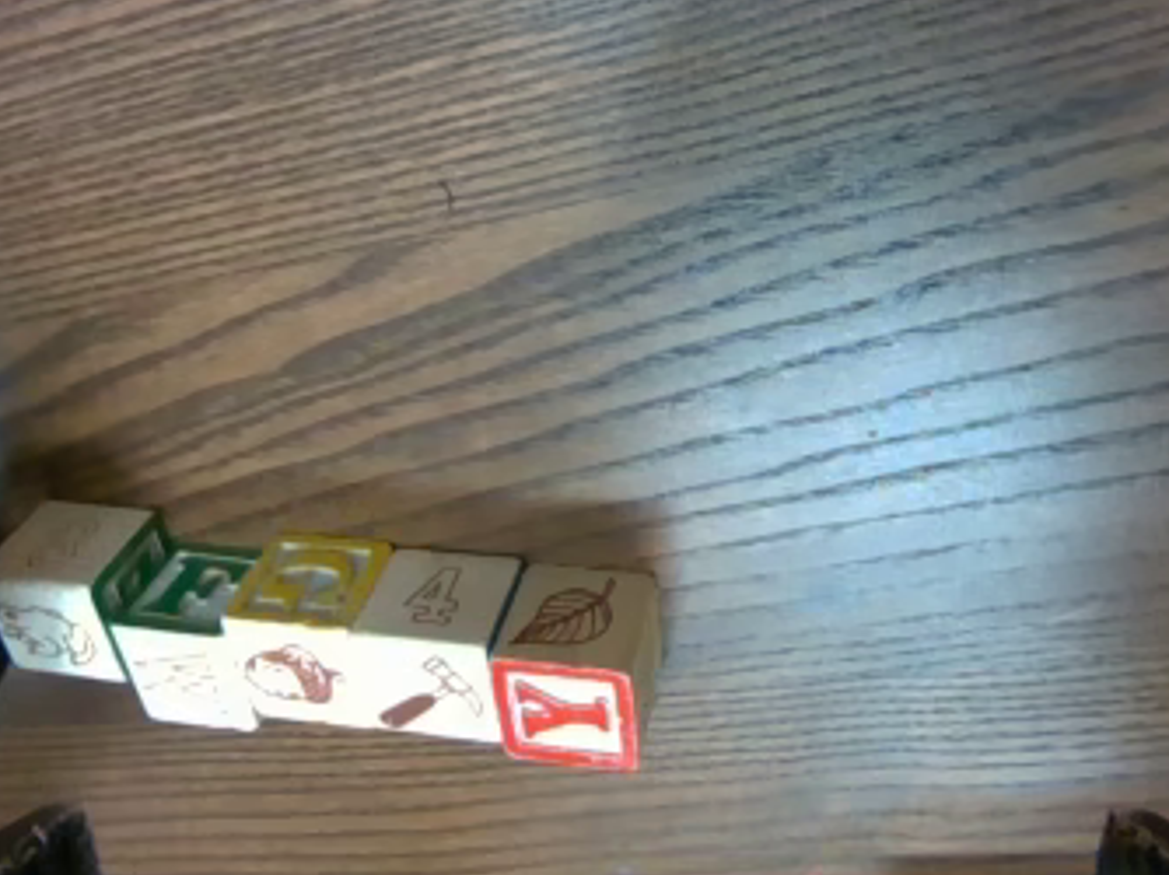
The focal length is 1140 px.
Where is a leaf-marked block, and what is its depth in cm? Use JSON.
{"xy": [579, 635], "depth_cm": 23.3}
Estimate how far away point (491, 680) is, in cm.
23.4
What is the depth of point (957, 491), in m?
0.22
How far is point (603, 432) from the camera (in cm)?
22.8
